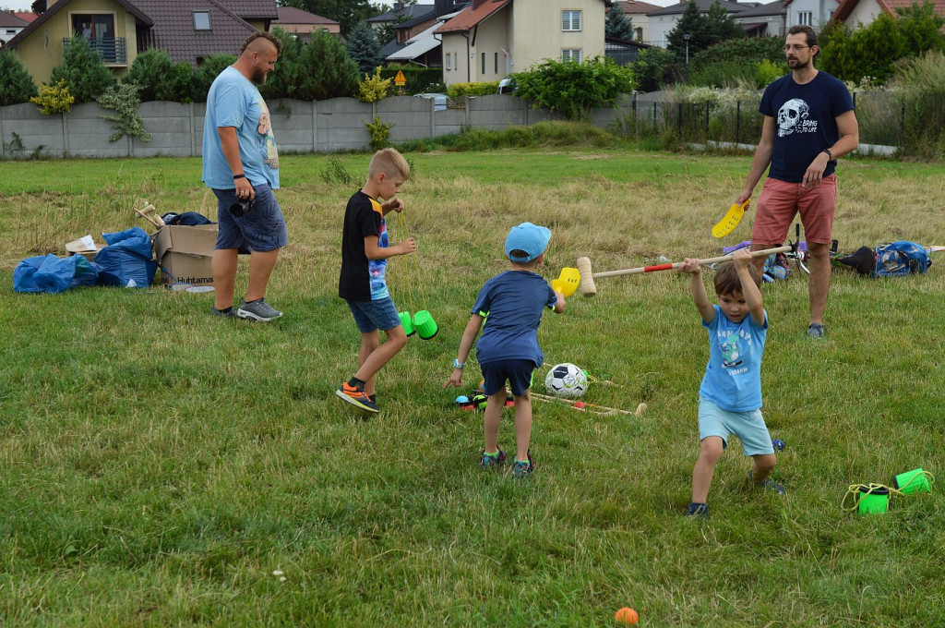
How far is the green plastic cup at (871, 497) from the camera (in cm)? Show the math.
Opposite edges: (856, 500), (888, 500)
True size ≈ 13.6 cm
Size in pixels = 888 - 856 = 32 px
Focal length ≈ 930 px
Depth = focal length · true size / size in pixels = 930 · 13.6 / 32 = 395.2 cm
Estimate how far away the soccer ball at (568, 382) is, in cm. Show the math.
Opposite edges: (544, 381), (588, 381)
True size ≈ 26.6 cm
Size in pixels = 588 - 544 = 44 px
Depth = focal length · true size / size in pixels = 930 · 26.6 / 44 = 562.2 cm
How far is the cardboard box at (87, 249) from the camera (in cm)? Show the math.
Opposite edges: (68, 242), (94, 261)
True size ≈ 31.2 cm
Size in pixels = √((94 - 68)² + (261 - 242)²) = 32 px
Depth = focal length · true size / size in pixels = 930 · 31.2 / 32 = 906.8 cm
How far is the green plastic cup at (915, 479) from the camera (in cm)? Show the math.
Opposite edges: (893, 483), (932, 479)
True size ≈ 17.2 cm
Size in pixels = √((932 - 893)² + (483 - 479)²) = 39 px
Depth = focal length · true size / size in pixels = 930 · 17.2 / 39 = 410.2 cm
